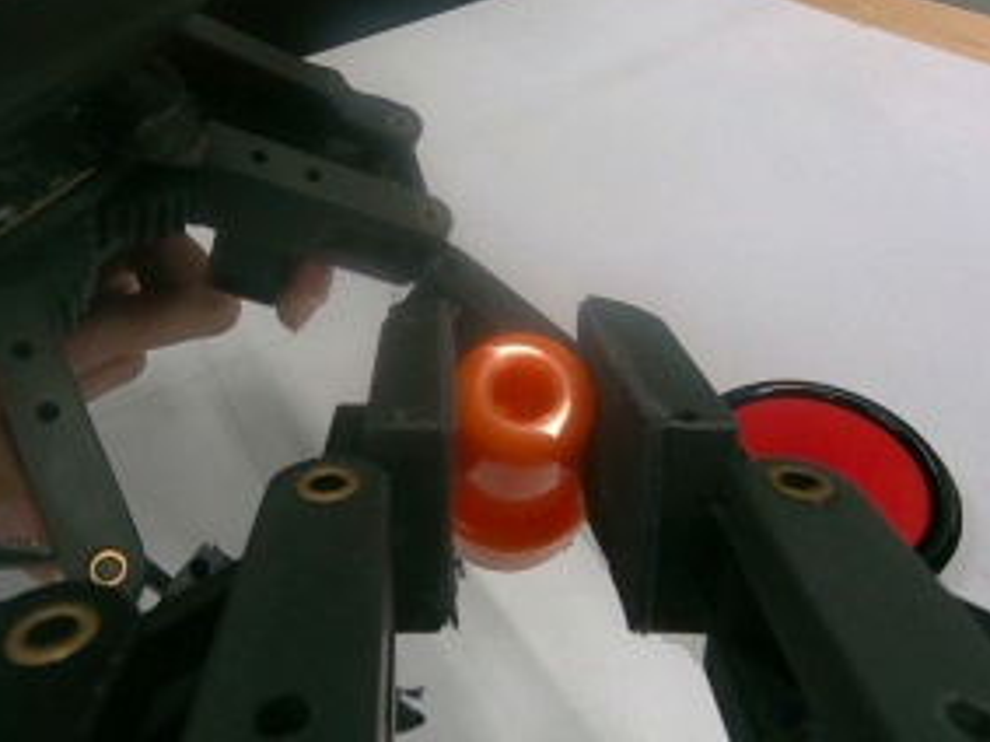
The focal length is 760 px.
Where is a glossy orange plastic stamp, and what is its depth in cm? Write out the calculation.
Pixel: (519, 428)
Edge pixels: (519, 569), (527, 335)
Apparent size = √((527 - 519)² + (569 - 335)²) = 234 px
Actual size ≈ 3.0 cm
Depth = focal length · actual size / apparent size = 760 · 3.0 / 234 = 9.7 cm
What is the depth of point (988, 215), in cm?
28.7
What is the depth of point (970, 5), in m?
1.478
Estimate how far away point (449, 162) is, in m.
0.364
